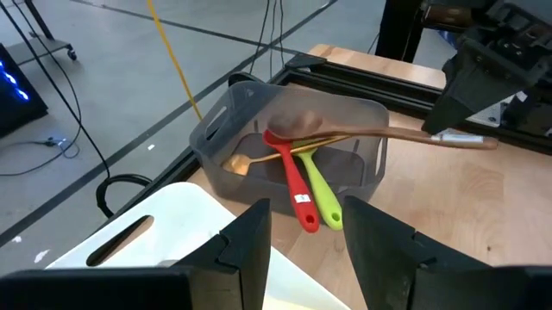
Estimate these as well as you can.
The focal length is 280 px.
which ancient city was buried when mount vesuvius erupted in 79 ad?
pompeii was buried by the eruption, along with nearby towns like herculaneum.

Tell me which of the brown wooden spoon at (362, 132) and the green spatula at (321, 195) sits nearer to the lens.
green spatula

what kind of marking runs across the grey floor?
dark straight lines

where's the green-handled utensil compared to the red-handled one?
the green-handled utensil is right next to the red one, on its right.

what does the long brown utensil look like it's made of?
wood

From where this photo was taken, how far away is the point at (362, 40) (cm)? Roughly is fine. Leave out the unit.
261

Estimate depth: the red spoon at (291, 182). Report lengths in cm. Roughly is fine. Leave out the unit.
25

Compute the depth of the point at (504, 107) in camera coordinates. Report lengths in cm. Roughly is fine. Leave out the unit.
40

